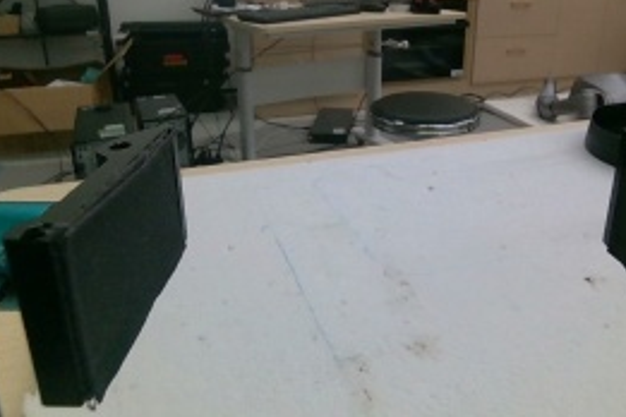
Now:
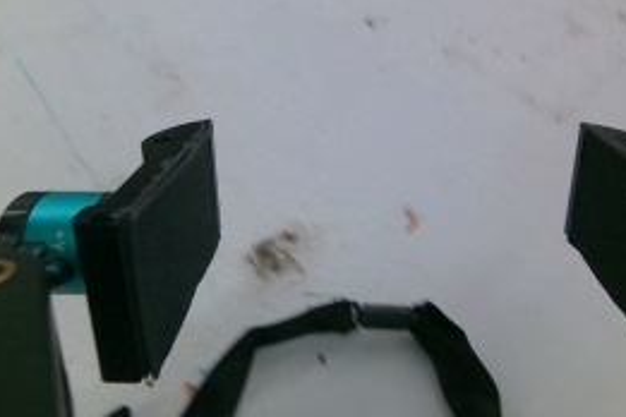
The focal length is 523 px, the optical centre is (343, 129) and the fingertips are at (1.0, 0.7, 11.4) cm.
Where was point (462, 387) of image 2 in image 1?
out of view
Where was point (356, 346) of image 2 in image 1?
out of view
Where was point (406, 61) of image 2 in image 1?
out of view
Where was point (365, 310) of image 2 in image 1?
out of view
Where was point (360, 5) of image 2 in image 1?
[579, 263]
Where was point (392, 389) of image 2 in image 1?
out of view
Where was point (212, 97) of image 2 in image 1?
[439, 309]
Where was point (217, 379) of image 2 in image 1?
out of view
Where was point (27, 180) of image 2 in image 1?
[276, 336]
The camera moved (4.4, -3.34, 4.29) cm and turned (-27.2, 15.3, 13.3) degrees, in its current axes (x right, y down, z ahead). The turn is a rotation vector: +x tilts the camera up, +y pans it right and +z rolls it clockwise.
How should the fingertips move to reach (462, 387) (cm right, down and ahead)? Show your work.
In image 1: out of view, so can't triangulate
Depth ~ 16.4 cm
Right of the camera = (x - centre x) * depth / focal length = (462 - 343) * 16.4 / 523 = 3.7 cm
Down from the camera = (y - centre y) * depth / focal length = (387 - 129) * 16.4 / 523 = 8.1 cm
Offset = (right, down, depth) - fingertips = (3.7, 8.1, 16.4) - (1.0, 0.7, 11.4) = (2.7, 7.4, 5.0) cm
Is that point where the fingertips would close? no
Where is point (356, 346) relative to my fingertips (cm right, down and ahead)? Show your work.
In image 1: out of view, so can't triangulate
Depth ~ 17.6 cm
Right of the camera = (x - centre x) * depth / focal length = (356 - 343) * 17.6 / 523 = 0.4 cm
Down from the camera = (y - centre y) * depth / focal length = (346 - 129) * 17.6 / 523 = 7.3 cm
Offset = (right, down, depth) - fingertips = (0.4, 7.3, 17.6) - (1.0, 0.7, 11.4) = (-0.6, 6.6, 6.2) cm
Is that point where the fingertips would close? no
